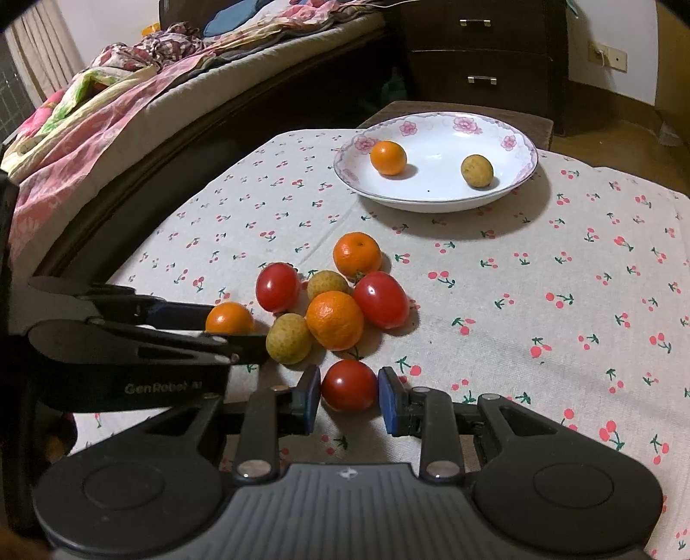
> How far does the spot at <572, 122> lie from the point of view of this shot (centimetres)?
80
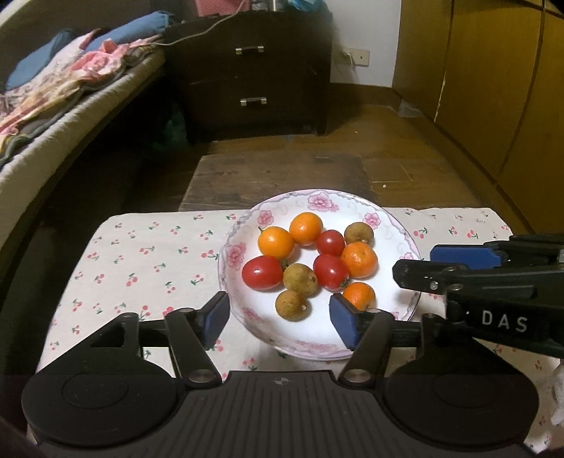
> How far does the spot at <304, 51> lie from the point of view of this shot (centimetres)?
73
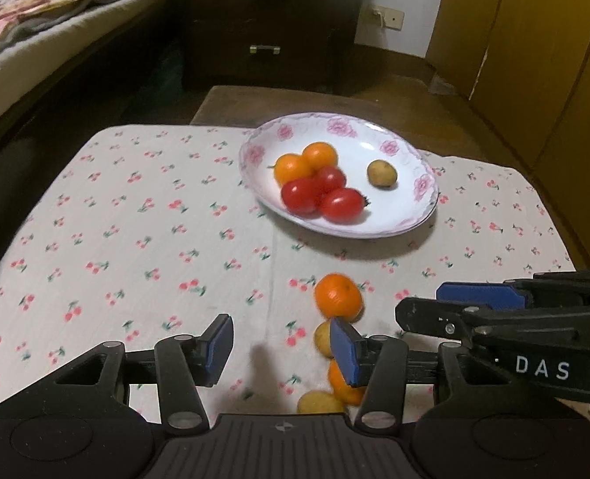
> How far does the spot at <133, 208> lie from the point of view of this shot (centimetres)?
27
